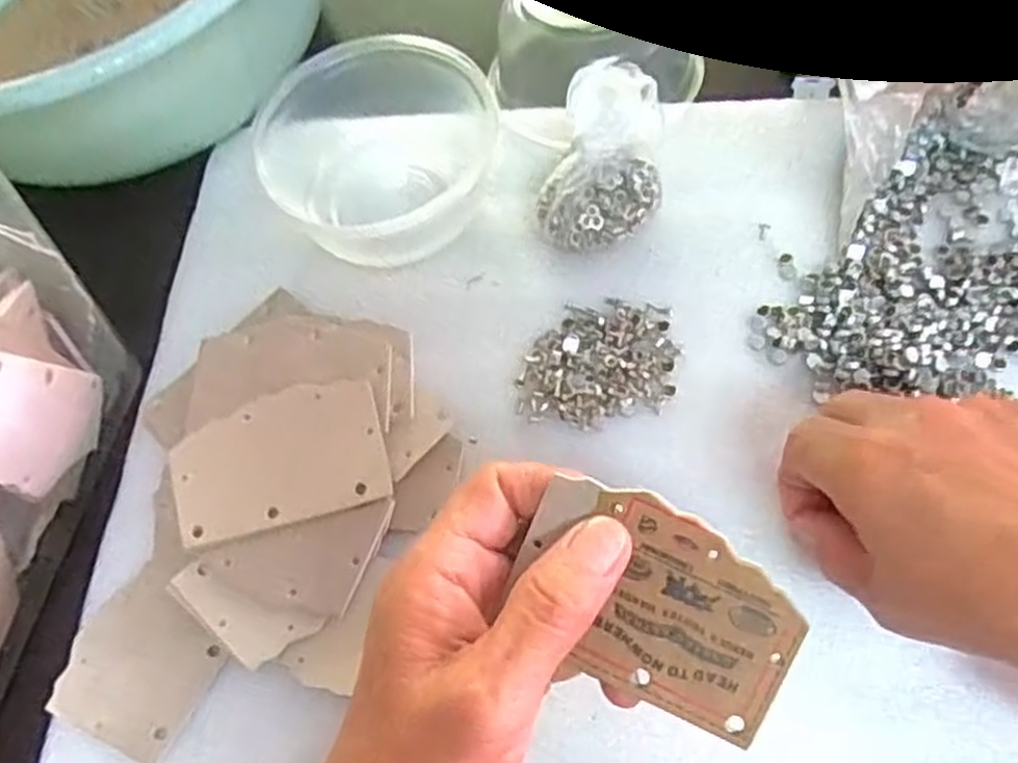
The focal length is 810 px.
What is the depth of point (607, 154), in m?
0.343
